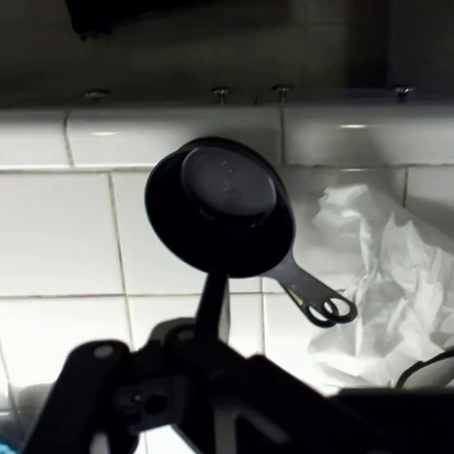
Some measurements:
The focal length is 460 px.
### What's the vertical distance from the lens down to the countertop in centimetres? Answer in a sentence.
The camera is 34.0 cm above the countertop.

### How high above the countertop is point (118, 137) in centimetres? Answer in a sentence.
Relative to the countertop, the height of point (118, 137) is 0.0 cm.

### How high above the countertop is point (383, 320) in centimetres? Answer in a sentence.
Measured up from the countertop, point (383, 320) is at 1.9 cm.

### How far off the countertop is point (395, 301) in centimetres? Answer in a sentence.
Point (395, 301) is 3.2 cm above the countertop.

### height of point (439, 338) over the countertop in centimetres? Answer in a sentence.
Relative to the countertop, the height of point (439, 338) is 1.5 cm.

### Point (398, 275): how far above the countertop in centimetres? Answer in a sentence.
Measured up from the countertop, point (398, 275) is at 2.6 cm.

